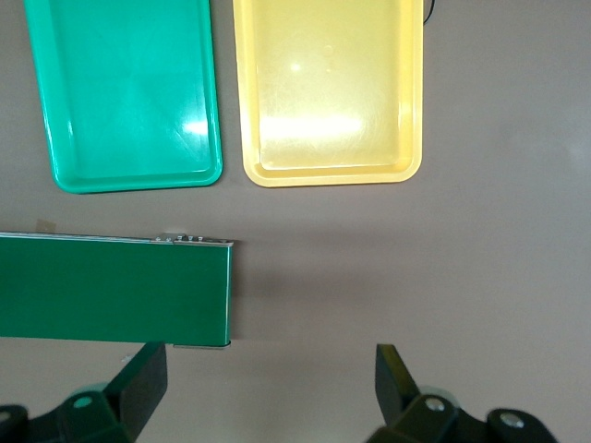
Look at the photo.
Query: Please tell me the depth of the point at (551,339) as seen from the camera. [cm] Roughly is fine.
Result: 61
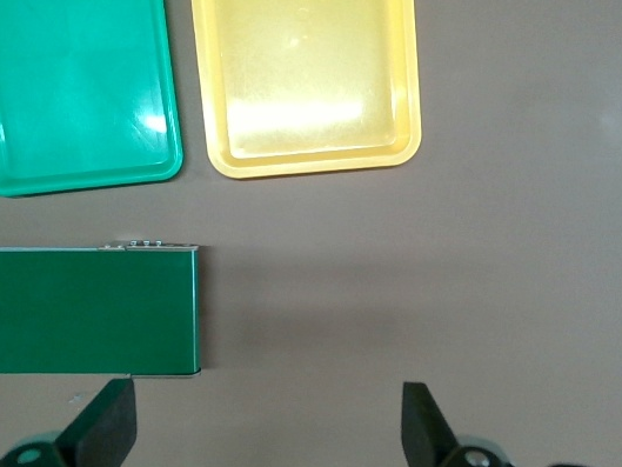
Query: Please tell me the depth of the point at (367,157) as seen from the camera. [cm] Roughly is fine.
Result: 57
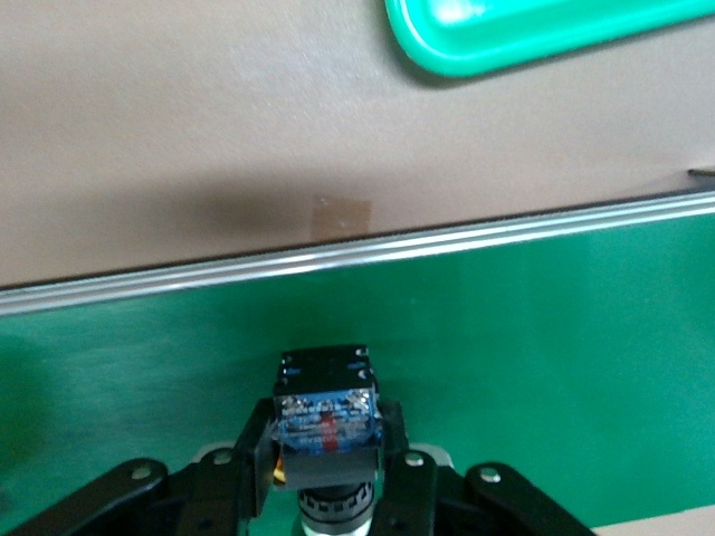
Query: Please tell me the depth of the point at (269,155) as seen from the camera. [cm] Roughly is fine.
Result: 21
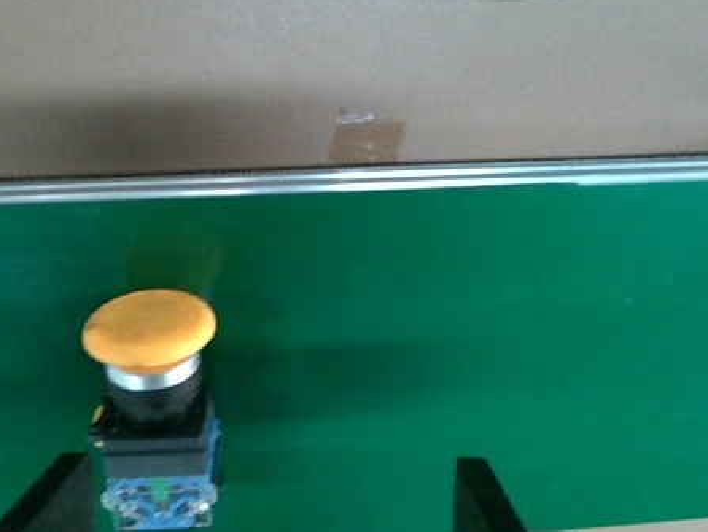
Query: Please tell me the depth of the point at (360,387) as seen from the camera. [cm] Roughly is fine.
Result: 22
